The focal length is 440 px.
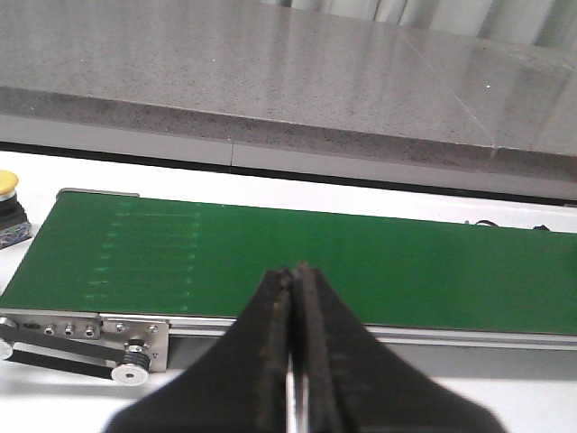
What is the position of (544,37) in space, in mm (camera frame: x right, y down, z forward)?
(707, -440, 1233)

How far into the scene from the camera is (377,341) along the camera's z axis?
0.081 metres

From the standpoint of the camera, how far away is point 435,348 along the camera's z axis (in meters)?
0.454

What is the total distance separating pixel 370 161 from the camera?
64.8 cm

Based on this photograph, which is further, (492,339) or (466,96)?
(466,96)

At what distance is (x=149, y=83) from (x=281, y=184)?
0.761 feet

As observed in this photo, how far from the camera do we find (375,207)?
24.90 inches

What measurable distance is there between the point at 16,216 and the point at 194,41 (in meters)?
0.457

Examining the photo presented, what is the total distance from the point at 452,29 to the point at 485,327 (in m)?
1.021

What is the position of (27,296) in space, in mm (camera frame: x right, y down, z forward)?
(-202, 77, 345)

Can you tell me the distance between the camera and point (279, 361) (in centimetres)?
7.6

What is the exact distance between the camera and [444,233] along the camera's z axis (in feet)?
1.616

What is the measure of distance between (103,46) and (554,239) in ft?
2.256

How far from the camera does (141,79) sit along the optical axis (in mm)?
624

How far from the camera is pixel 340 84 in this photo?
2.422ft

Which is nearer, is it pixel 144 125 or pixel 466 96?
pixel 144 125

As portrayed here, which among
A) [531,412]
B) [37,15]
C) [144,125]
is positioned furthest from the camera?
[37,15]

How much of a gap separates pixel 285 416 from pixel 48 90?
594 mm

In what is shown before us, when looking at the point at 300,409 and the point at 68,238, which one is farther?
the point at 68,238

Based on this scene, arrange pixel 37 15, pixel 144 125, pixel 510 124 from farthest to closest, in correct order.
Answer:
pixel 37 15 → pixel 510 124 → pixel 144 125

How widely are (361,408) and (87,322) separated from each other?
0.331 meters

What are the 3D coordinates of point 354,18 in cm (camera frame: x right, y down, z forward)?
(16.6, -45.2, 113.0)

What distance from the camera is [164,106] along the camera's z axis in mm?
572
